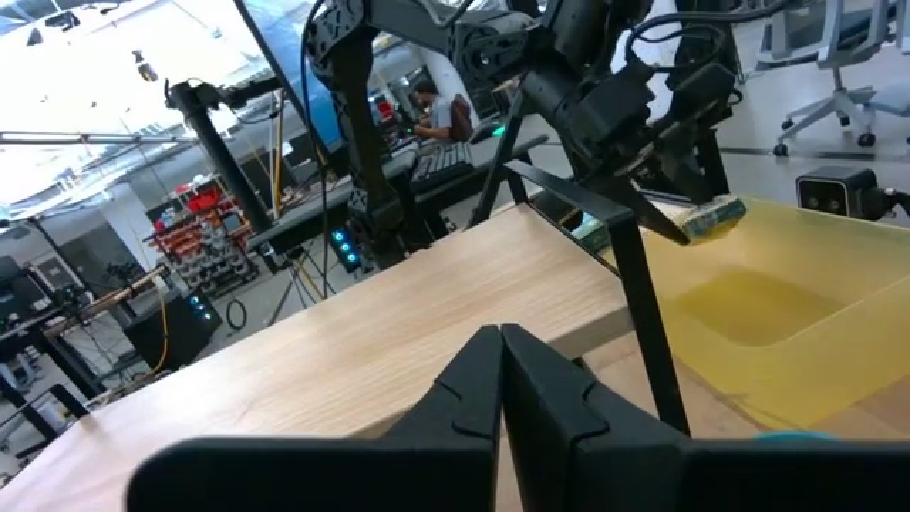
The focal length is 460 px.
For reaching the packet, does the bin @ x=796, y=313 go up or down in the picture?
Up.

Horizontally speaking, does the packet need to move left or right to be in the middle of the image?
Left.

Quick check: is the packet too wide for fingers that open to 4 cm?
No.

